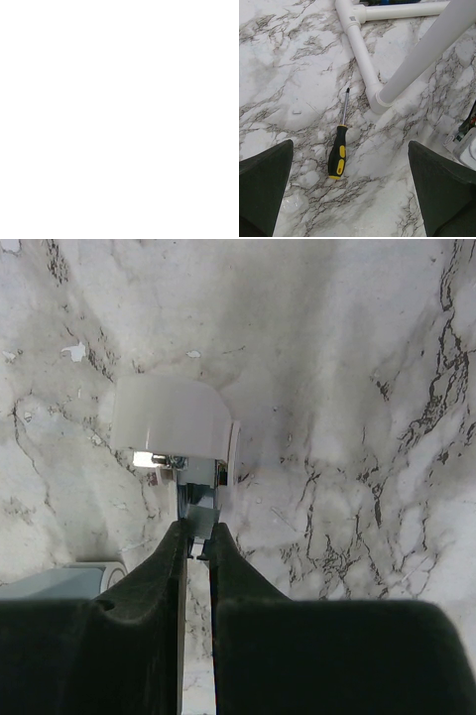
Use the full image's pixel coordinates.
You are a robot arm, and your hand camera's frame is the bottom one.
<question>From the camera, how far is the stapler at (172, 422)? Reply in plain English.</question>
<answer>The distance between the lens and the stapler at (172, 422) is 4.3 in.</answer>
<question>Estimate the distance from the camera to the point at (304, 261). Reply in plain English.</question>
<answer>The point at (304, 261) is at a depth of 4.7 in.</answer>
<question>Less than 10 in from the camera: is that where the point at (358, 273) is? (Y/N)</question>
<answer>Y</answer>
